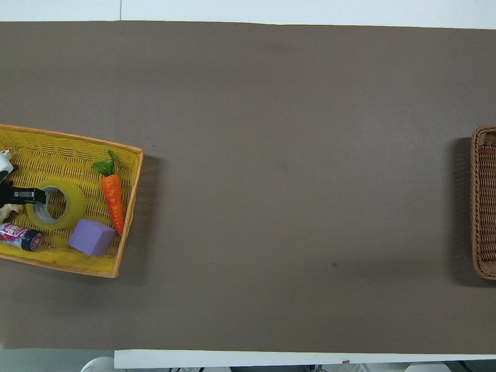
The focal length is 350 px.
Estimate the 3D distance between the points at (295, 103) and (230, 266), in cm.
42.5
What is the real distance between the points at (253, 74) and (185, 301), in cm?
57.3
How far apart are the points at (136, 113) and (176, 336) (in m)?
0.539
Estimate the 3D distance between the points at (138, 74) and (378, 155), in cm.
62.6
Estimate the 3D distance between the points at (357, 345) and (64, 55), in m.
1.000
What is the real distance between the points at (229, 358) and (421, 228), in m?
0.544
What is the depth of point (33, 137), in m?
0.819
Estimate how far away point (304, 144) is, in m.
0.860
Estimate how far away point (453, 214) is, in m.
0.845
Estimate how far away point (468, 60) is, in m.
0.880
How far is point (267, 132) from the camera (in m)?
0.863
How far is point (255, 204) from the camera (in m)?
0.845
